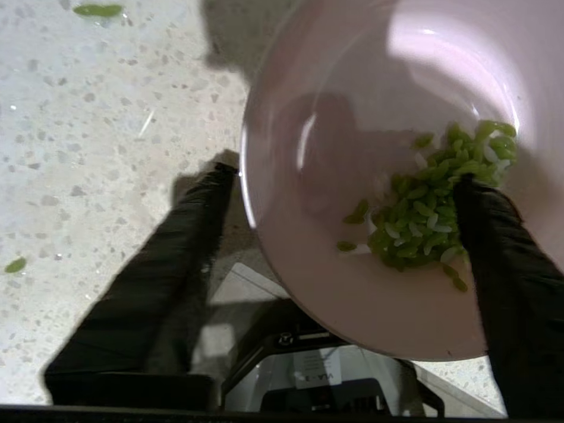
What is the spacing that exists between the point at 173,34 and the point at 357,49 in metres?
0.074

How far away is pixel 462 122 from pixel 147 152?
0.442ft

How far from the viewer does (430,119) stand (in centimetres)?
16.4

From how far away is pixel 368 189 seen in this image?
0.169 meters

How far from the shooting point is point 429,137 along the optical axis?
0.166 metres

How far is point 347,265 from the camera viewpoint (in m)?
0.150

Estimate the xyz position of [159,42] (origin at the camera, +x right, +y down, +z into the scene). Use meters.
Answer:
(-0.048, -0.067, 0.155)

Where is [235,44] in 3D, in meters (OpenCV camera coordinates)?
(-0.019, -0.067, 0.157)

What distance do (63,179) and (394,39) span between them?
14.7 cm

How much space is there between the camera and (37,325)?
6.84 inches

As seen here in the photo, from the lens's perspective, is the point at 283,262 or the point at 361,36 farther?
the point at 361,36

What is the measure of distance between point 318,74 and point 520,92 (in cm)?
8.5

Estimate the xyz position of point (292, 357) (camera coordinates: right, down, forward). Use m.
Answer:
(0.005, 0.061, 0.160)

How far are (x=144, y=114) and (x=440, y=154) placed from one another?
0.126m

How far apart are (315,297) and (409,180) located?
76mm

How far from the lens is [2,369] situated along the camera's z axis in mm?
176

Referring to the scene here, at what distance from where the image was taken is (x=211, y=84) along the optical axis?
0.160 m

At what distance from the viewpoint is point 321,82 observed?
159 mm

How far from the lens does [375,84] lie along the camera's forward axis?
16.0 centimetres

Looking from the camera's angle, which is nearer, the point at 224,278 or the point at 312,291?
the point at 312,291
